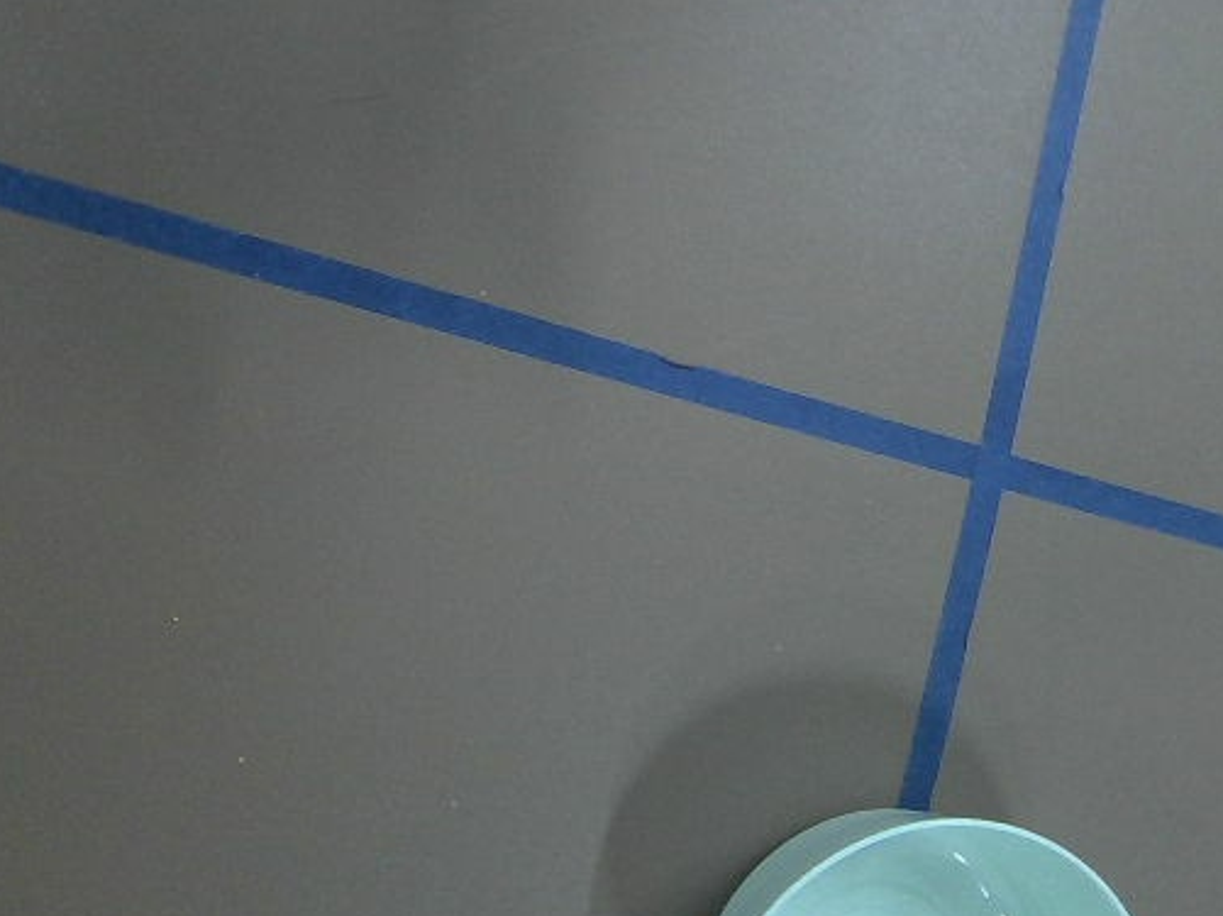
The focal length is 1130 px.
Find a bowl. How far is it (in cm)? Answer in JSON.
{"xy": [882, 897], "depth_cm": 30.4}
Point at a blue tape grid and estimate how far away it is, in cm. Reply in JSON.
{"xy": [989, 462], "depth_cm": 32.2}
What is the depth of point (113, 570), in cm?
26.7
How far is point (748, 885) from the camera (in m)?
0.29
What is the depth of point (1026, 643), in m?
0.32
